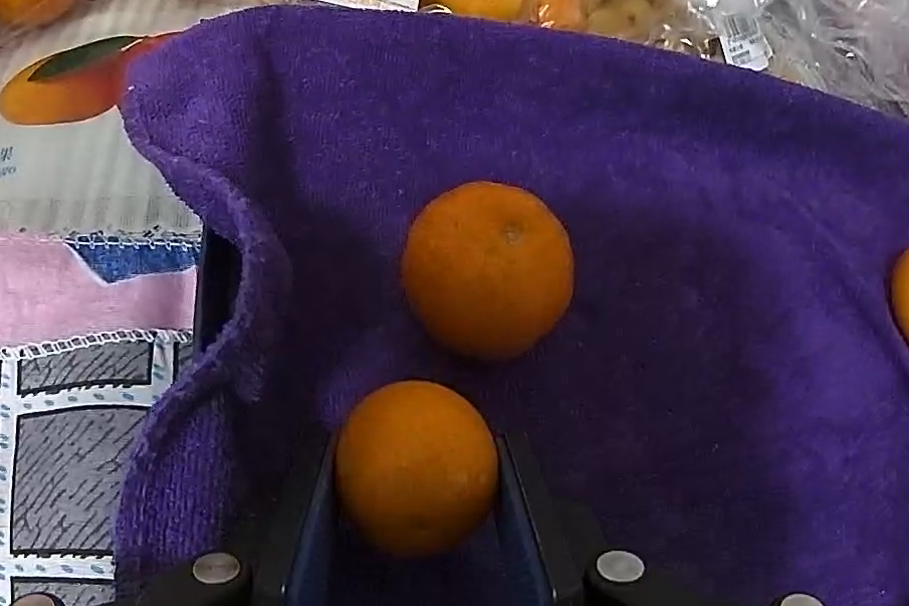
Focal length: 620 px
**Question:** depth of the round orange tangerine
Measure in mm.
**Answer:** 99

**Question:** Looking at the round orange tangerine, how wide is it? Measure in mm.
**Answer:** 30

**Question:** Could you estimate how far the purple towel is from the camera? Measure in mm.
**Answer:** 183

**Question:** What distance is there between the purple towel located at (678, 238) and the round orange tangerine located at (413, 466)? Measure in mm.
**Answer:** 127

